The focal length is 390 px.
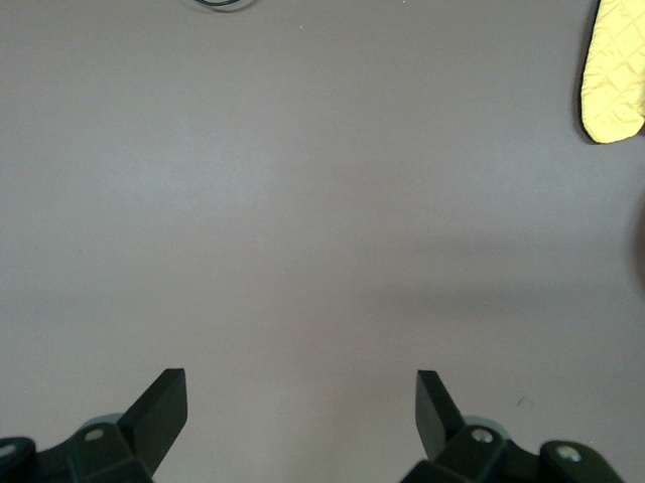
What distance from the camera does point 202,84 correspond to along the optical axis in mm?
587

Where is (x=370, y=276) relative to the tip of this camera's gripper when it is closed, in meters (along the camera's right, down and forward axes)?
(0.080, -0.015, 0.449)

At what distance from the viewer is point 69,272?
2.034 feet

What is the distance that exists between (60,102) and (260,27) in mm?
326

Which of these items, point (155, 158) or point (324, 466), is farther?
point (324, 466)

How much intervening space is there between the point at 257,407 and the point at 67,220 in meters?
0.426

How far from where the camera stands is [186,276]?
2.030 feet

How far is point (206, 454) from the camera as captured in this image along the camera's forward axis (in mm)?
652

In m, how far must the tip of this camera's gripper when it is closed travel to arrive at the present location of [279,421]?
0.535

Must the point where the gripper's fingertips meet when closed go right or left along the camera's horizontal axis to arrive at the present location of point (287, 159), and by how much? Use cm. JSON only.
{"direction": "left", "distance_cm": 4.8}

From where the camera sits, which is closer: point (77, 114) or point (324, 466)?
point (77, 114)

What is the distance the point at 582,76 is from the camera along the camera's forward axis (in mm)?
576

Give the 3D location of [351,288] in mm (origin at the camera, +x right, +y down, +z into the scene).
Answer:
(40, 67, 616)

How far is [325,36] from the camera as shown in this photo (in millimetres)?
577

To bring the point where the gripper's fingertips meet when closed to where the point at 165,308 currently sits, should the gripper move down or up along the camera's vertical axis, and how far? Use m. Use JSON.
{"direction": "down", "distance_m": 0.038}

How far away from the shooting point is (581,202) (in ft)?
1.968

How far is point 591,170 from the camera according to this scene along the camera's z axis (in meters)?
0.595

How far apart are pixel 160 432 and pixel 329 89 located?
1.797 ft

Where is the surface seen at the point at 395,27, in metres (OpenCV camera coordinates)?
(0.104, -0.324, 0.575)

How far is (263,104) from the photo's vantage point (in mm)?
589

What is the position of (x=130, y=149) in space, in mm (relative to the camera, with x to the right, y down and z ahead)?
(-301, -149, 598)

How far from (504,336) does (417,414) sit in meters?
0.543

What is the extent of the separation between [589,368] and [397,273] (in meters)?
0.352

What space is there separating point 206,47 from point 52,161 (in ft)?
0.972

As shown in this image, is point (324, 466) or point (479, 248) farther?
point (324, 466)
